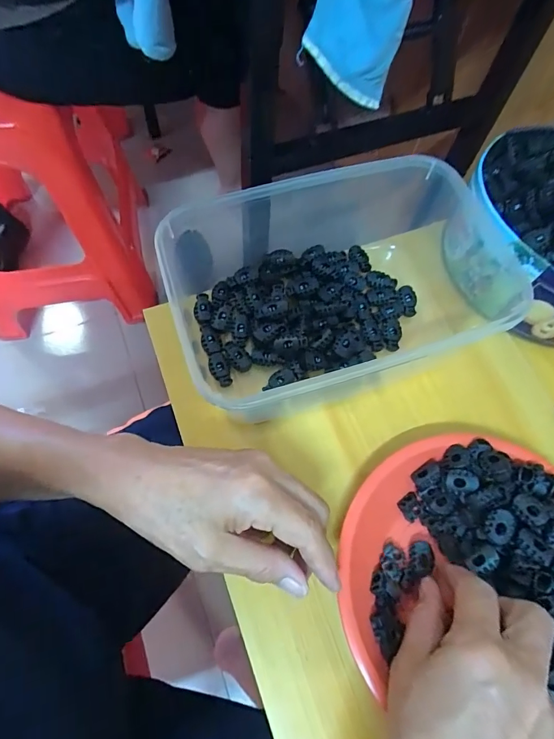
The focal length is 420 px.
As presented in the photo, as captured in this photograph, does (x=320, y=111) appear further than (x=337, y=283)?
Yes

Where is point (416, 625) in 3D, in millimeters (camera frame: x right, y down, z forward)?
(84, 153, 252)

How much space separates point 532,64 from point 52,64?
0.602 metres

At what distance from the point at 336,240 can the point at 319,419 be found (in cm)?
16.6

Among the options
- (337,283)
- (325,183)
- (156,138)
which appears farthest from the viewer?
(156,138)

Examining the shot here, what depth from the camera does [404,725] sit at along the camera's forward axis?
8.04 inches

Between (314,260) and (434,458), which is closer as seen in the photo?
(434,458)

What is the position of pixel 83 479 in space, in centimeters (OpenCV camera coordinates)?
(-11.0, 6.3, 24.0)

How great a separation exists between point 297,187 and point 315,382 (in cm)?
16.3

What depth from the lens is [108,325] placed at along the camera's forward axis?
3.144 ft

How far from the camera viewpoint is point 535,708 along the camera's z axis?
0.640 ft

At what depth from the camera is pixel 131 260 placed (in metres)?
0.848

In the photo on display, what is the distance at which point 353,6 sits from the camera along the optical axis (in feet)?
1.163

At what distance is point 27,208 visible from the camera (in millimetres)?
1035

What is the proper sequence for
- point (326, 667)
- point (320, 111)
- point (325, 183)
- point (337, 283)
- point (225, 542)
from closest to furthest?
point (225, 542)
point (326, 667)
point (325, 183)
point (337, 283)
point (320, 111)

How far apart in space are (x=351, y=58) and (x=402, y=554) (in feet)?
1.407

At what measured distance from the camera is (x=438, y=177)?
34.8cm

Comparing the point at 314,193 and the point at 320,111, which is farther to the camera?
the point at 320,111

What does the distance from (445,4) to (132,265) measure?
25.47 inches

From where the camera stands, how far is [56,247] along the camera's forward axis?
1028mm

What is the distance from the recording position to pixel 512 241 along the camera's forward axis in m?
0.327

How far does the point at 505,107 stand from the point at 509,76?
41mm

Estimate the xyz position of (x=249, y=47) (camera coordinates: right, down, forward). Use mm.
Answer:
(-36, -426, 556)
